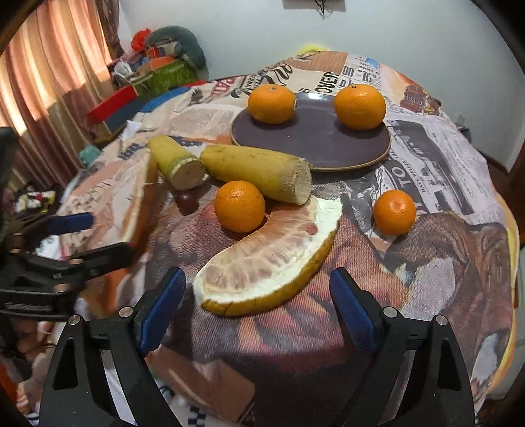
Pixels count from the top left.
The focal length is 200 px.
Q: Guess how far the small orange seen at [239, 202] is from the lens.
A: 129 mm
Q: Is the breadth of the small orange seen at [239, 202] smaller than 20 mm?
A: No
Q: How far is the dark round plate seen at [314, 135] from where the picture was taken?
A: 219 mm
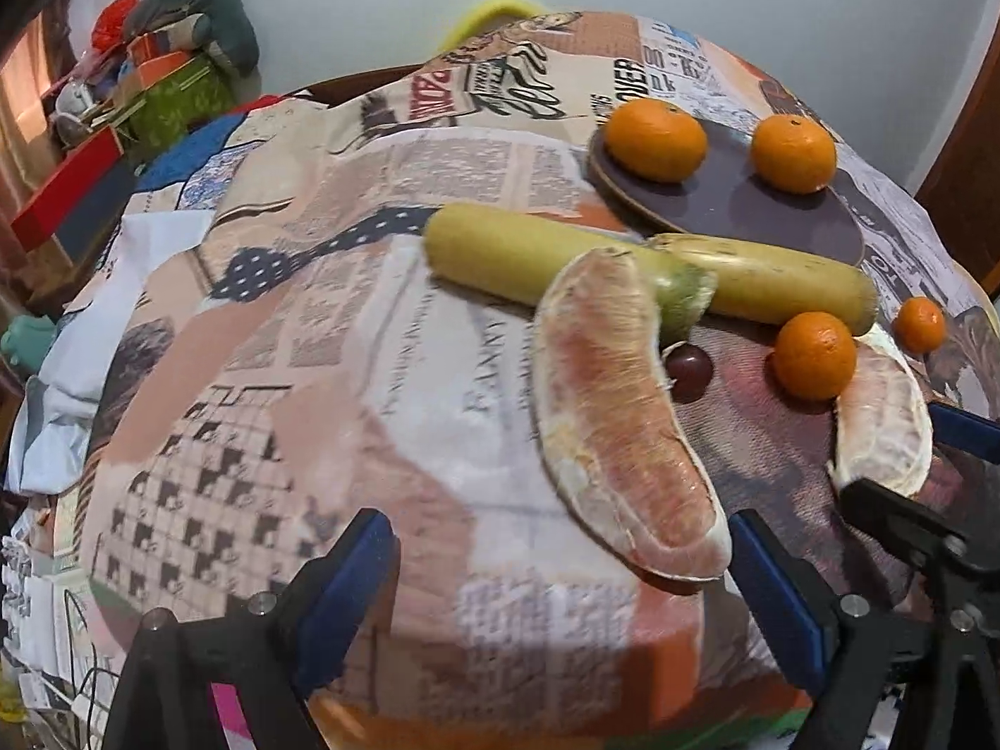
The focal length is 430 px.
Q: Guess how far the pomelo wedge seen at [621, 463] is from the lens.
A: 120 mm
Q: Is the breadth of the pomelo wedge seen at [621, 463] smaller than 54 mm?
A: Yes
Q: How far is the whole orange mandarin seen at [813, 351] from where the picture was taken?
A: 144 mm
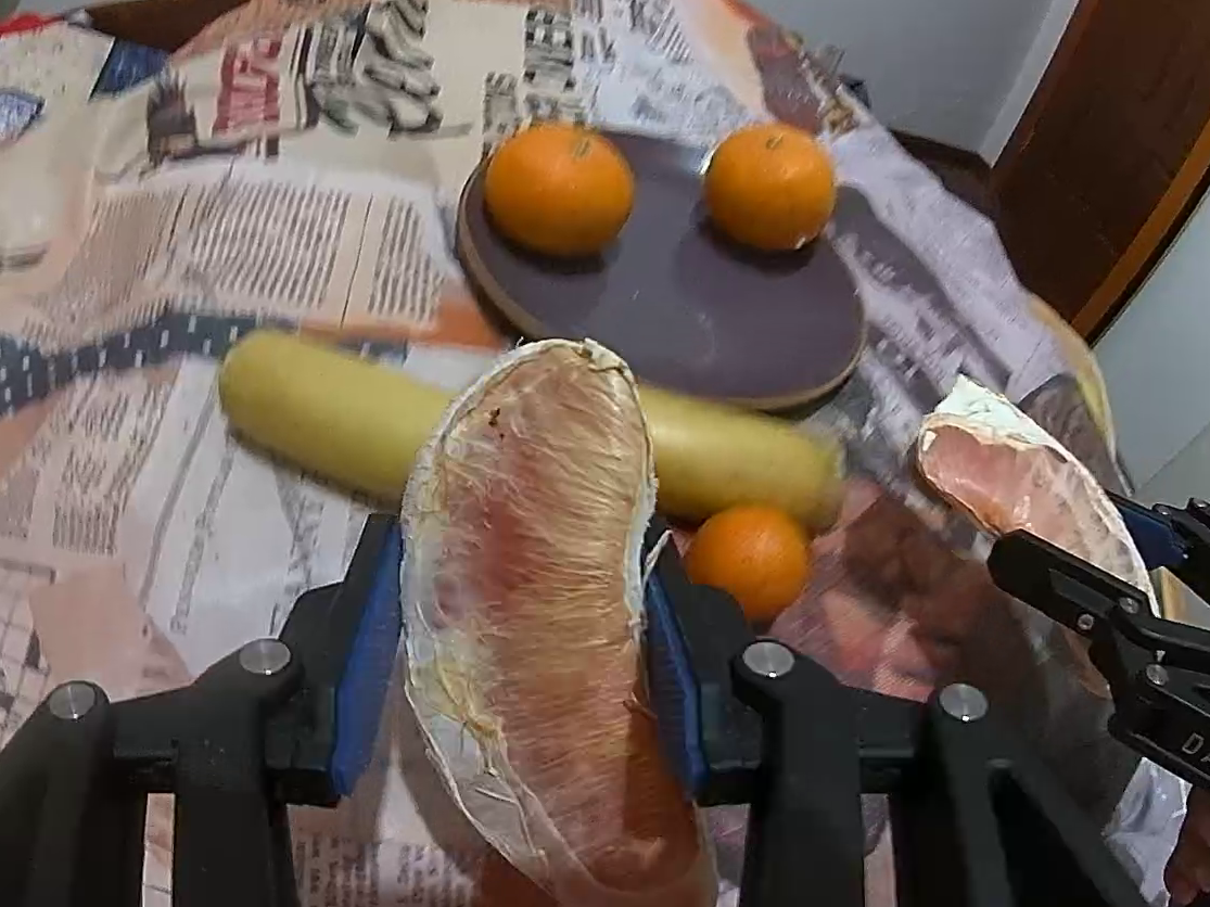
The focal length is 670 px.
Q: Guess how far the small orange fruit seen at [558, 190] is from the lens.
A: 264 mm
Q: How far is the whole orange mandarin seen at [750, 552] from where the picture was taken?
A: 173 mm
